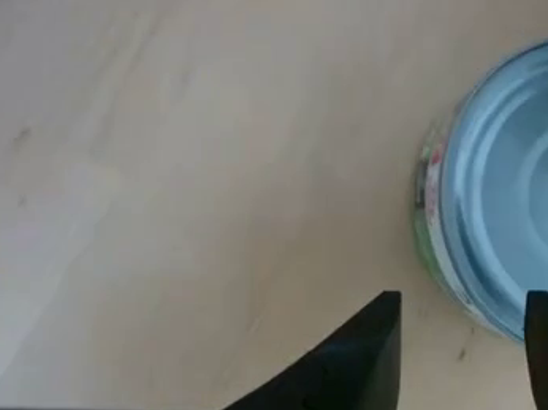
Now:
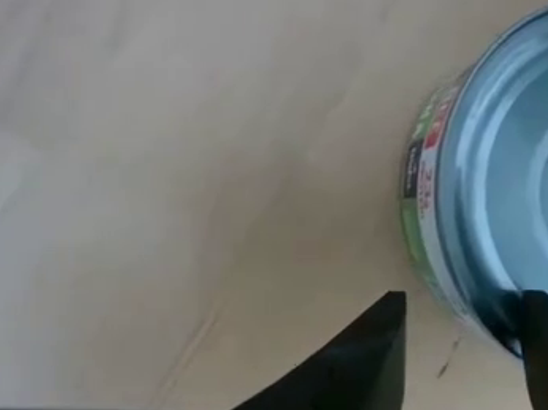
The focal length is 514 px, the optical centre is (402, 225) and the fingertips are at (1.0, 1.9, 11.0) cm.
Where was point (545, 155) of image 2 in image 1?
[532, 167]
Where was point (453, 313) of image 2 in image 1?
[464, 308]
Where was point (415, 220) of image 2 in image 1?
[425, 228]
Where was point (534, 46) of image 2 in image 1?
[518, 79]
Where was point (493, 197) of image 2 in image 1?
[489, 204]
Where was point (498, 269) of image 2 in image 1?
[498, 268]
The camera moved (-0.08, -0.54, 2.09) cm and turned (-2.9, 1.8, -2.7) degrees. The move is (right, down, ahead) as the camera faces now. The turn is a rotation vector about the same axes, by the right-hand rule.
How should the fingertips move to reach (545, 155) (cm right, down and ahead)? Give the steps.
Match in image 1: (532, 167)
Lens distortion: small
With the camera's turn undone = (532, 167) rotated by (2.9, -1.8, 2.7) degrees = (519, 147)
Shift in x = 519 - 545 = -26 px
Pixels from centre = 519 - 402 = 117 px
Depth = (focal length * move right - pixels from centre * move ahead) / shift = (514 * (-0.08) - 117 * 2.09) / (-26) = (-41.12 - 244.53) / (-26) = -285.65 / (-26) = 11.0 cm
Right of the camera = (x - centre x) * depth / focal length = (545 - 402) * 11.0 / 514 = 3.1 cm
Down from the camera = (y - centre y) * depth / focal length = (155 - 225) * 11.0 / 514 = -1.5 cm
From the fingertips = (right, down, depth) - fingertips = (3.1, -1.5, 11.0) - (1.0, 1.9, 11.0) = (2.1, -3.4, 0.0) cm
Is that point where the fingertips would close? no
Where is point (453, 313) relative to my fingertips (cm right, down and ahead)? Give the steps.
Match in image 1: (464, 308)
Lens distortion: small
With the camera's turn undone = (464, 308) rotated by (2.9, -1.8, 2.7) degrees = (444, 284)
Shift in y = 284 - 313 = -29 px
Pixels from centre = 284 - 225 = 59 px
Depth = (focal length * move down - pixels from centre * move ahead) / shift = (514 * (-0.54) - 59 * 2.09) / (-29) = (-277.56 - 123.31) / (-29) = -400.87 / (-29) = 13.8 cm
Right of the camera = (x - centre x) * depth / focal length = (453 - 402) * 13.8 / 514 = 1.4 cm
Down from the camera = (y - centre y) * depth / focal length = (313 - 225) * 13.8 / 514 = 2.4 cm
From the fingertips = (right, down, depth) - fingertips = (1.4, 2.4, 13.8) - (1.0, 1.9, 11.0) = (0.4, 0.5, 2.8) cm
Is that point where the fingertips would close? no
